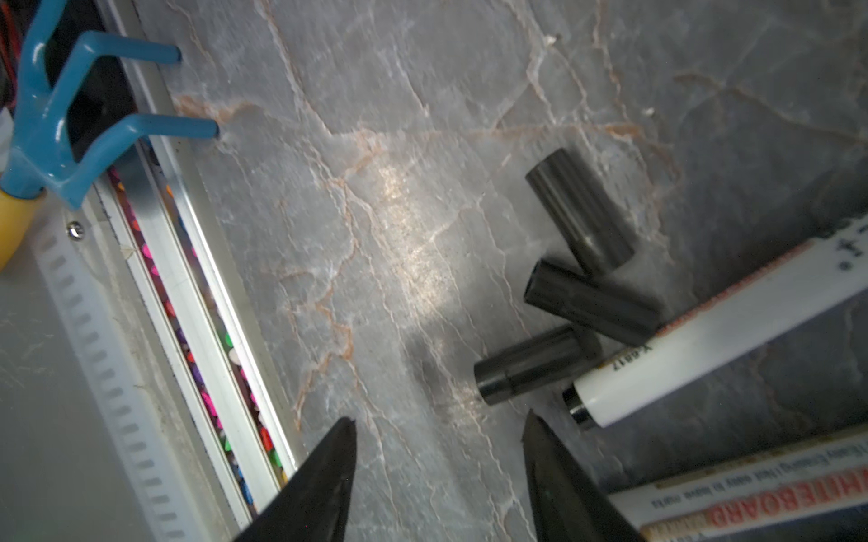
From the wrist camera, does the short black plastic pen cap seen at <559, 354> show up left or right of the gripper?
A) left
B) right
B
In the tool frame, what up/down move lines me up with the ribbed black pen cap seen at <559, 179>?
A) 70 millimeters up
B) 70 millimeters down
A
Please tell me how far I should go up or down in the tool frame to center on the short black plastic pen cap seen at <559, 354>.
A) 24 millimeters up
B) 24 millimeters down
A
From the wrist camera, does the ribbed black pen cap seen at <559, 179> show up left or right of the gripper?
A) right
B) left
A
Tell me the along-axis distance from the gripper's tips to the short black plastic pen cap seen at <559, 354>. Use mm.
8 millimeters
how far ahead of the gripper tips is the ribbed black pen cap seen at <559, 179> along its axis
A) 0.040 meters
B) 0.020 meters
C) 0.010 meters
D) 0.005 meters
B
